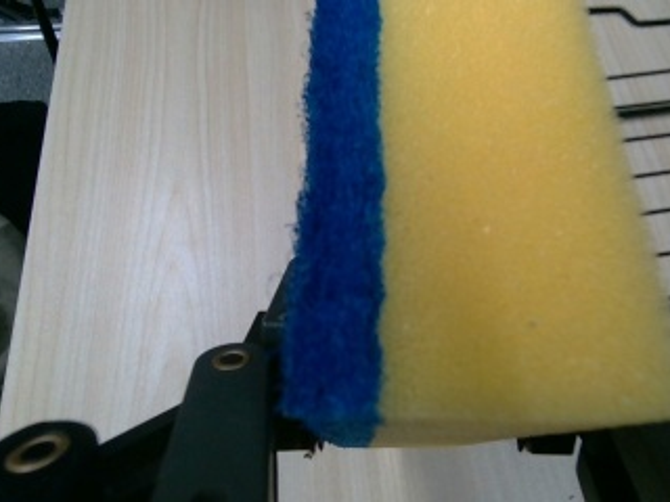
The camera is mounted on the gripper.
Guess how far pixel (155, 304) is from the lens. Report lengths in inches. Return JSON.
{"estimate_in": 8.2}
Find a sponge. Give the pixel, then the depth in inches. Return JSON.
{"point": [484, 220], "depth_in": 2.4}
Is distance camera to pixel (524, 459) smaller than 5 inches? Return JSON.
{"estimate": false}
